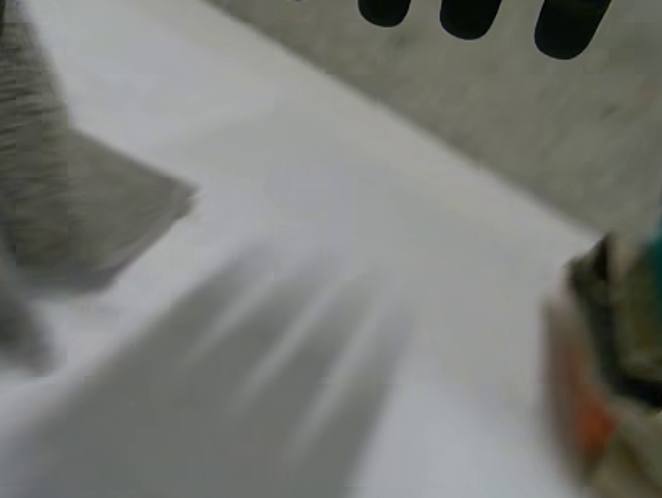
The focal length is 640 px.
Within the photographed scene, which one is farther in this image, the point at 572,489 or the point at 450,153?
the point at 450,153

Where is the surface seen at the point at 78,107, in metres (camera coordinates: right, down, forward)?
(-0.138, -0.078, 0.335)

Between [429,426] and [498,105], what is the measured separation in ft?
1.49

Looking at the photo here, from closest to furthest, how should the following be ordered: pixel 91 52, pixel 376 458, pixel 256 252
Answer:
pixel 376 458 < pixel 256 252 < pixel 91 52

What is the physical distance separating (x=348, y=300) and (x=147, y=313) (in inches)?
4.31

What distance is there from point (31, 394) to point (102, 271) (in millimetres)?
68

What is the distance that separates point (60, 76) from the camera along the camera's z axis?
1.167ft

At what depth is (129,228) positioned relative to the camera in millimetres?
270

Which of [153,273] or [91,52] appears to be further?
[91,52]

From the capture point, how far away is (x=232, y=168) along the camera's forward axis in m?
0.37

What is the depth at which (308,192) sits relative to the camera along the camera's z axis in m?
0.39

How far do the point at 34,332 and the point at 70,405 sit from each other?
31 mm

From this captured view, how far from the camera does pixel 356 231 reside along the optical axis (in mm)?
381

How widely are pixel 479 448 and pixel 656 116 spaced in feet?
1.50

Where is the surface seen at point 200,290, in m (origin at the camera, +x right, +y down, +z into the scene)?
(-0.055, 0.018, 0.262)

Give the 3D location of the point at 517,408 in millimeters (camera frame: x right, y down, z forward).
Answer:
(88, 76, 311)

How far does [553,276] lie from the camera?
0.49m

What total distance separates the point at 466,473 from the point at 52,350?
16.3cm

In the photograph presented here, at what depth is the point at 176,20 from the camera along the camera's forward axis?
0.57 m

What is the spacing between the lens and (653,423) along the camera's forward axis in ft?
0.77

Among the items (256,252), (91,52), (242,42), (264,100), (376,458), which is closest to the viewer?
(376,458)

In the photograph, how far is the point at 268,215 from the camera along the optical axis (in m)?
0.34

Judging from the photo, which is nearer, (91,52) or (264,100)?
(91,52)
